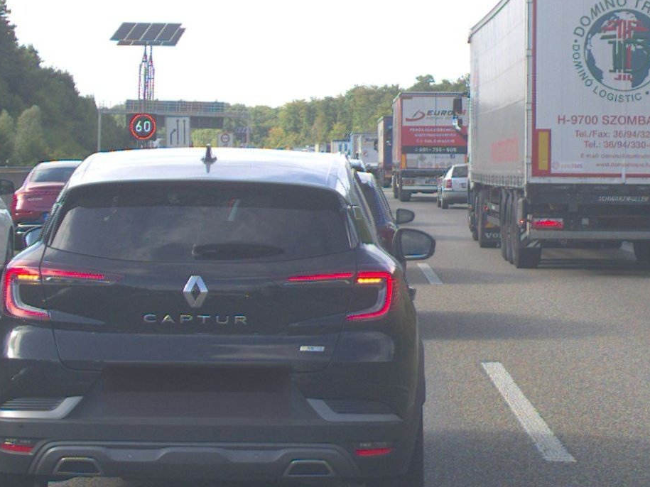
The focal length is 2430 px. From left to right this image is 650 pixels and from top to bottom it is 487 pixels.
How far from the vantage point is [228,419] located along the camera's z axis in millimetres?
9045

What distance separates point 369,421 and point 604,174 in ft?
73.3

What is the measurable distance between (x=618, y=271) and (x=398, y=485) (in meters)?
24.0

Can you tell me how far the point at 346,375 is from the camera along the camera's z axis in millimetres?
9193

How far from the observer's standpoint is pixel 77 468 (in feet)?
29.6

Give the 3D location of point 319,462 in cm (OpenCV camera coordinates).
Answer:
(-2, 81, 905)

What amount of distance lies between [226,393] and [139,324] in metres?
0.41

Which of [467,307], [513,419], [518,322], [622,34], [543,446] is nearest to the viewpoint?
[543,446]

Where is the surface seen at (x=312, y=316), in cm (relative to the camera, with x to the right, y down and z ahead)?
(-4, 27, 906)

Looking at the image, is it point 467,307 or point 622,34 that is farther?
point 622,34

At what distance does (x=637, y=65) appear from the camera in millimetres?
31029

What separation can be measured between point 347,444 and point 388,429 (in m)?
0.17

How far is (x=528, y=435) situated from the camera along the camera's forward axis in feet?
44.3

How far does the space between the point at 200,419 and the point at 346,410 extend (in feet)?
1.83

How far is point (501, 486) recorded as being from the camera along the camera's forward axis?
1143cm

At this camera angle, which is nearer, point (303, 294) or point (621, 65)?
point (303, 294)

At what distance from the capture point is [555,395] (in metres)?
15.8

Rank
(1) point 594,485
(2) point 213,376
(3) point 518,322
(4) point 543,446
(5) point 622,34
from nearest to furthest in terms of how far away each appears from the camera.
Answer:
(2) point 213,376
(1) point 594,485
(4) point 543,446
(3) point 518,322
(5) point 622,34

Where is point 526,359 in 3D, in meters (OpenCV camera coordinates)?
(1.54, 0.88, 18.57)

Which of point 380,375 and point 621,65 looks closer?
point 380,375

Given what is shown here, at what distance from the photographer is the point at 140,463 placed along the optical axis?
353 inches

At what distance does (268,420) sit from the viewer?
9.18 meters

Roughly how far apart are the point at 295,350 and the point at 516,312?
15.4 meters
